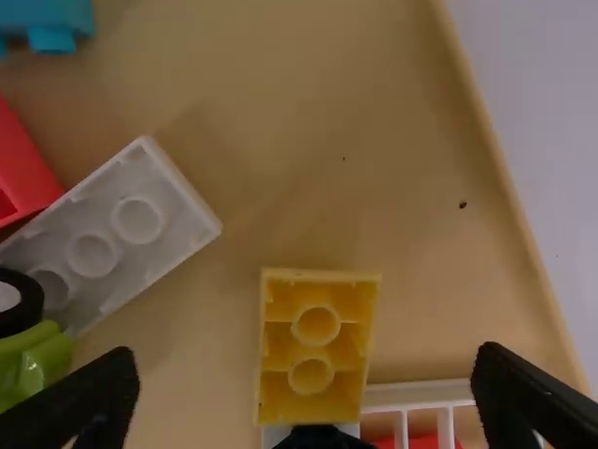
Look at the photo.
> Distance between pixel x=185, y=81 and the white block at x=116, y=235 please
Around 4.6 cm.
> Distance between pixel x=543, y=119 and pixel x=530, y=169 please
Around 1.6 cm.
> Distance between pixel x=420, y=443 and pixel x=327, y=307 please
Around 8.2 cm.
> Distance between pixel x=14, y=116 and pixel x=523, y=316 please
Around 16.7 cm.
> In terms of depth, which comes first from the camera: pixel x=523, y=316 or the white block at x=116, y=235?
The white block at x=116, y=235 is nearer the lens.
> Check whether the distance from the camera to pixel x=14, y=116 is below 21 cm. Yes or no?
yes
